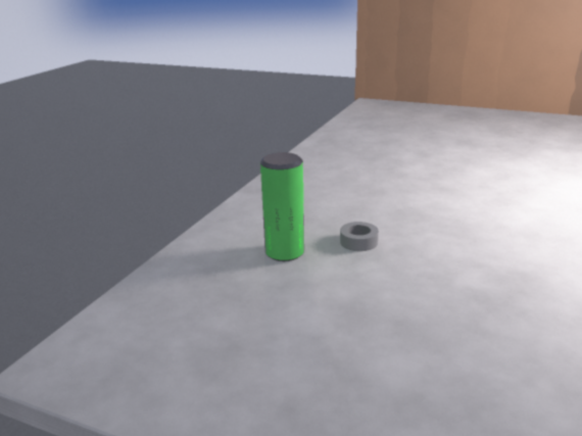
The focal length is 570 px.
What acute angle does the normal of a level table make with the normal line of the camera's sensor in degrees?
64
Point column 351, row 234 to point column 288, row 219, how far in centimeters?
10.3
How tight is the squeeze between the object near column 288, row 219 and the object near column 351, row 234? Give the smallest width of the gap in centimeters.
5.3
